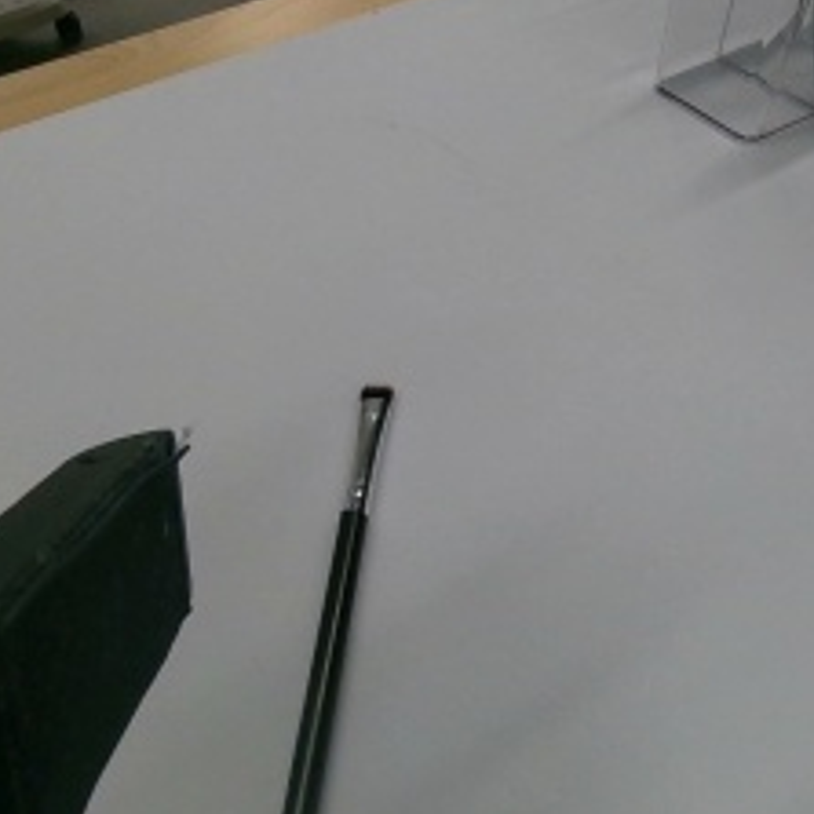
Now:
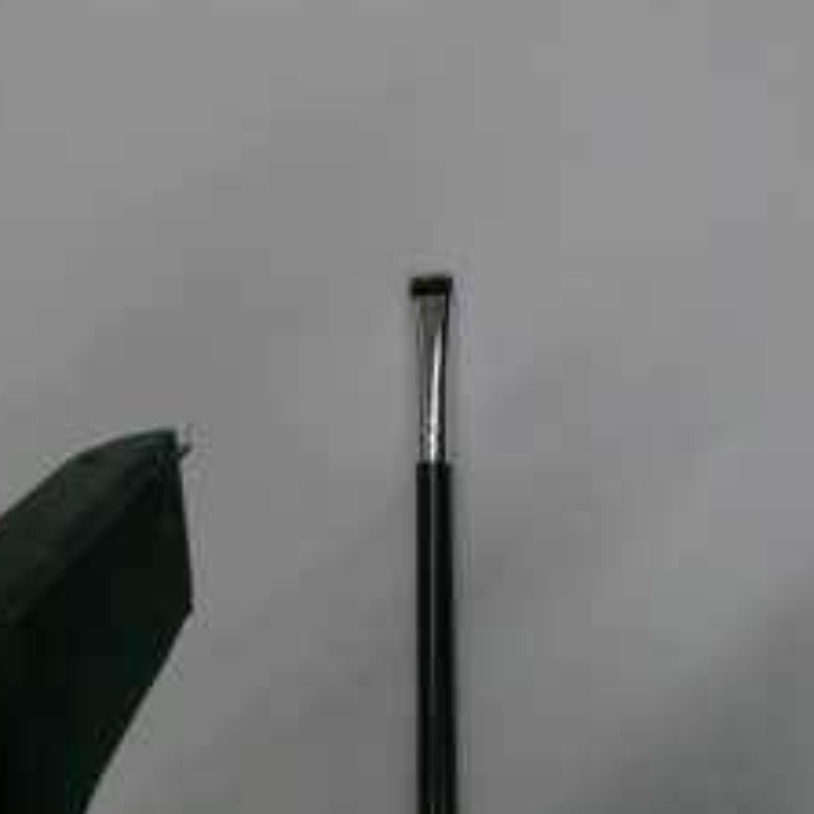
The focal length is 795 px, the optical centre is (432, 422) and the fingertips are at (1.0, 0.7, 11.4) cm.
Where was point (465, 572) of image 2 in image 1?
[366, 598]
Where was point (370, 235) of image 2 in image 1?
[335, 354]
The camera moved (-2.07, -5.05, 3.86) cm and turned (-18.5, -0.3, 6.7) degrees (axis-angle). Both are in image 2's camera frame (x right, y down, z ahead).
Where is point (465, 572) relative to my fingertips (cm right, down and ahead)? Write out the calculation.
In image 1: (366, 598)
Lens distortion: small
Corrected for the turn = (366, 598) rotated by (18.5, 0.3, -6.7) degrees = (377, 345)
Parallax in y = 345 - 572 = -227 px
Pixels from centre = 345 - 422 = -77 px
Depth = (focal length × move down - pixels from centre × move ahead) / parallax = (795 × (-5.05) - (-77) × 3.86) / (-227) = (-4014.75 - (-297.22)) / (-227) = -3717.53 / (-227) = 16.4 cm
Right of the camera = (x - centre x) × depth / focal length = (465 - 432) × 16.4 / 795 = 0.7 cm
Down from the camera = (y - centre y) × depth / focal length = (572 - 422) × 16.4 / 795 = 3.1 cm
From the fingertips = (right, down, depth) - fingertips = (0.7, 3.1, 16.4) - (1.0, 0.7, 11.4) = (-0.3, 2.4, 5.0) cm
If I closed now, would that point be between the fingertips? no
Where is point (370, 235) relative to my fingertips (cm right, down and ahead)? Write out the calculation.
In image 1: (335, 354)
Lens distortion: small
Corrected for the turn = (335, 354) rotated by (18.5, 0.3, -6.7) degrees = (308, 92)
Parallax in y = 92 - 235 = -143 px
Pixels from centre = 92 - 422 = -330 px
Depth = (focal length × move down - pixels from centre × move ahead) / parallax = (795 × (-5.05) - (-330) × 3.86) / (-143) = (-4014.75 - (-1273.8)) / (-143) = -2740.95 / (-143) = 19.2 cm
Right of the camera = (x - centre x) × depth / focal length = (370 - 432) × 19.2 / 795 = -1.5 cm
Down from the camera = (y - centre y) × depth / focal length = (235 - 422) × 19.2 / 795 = -4.5 cm
From the fingertips = (right, down, depth) - fingertips = (-1.5, -4.5, 19.2) - (1.0, 0.7, 11.4) = (-2.5, -5.2, 7.8) cm
If I closed now, would that point be between the fingertips? no
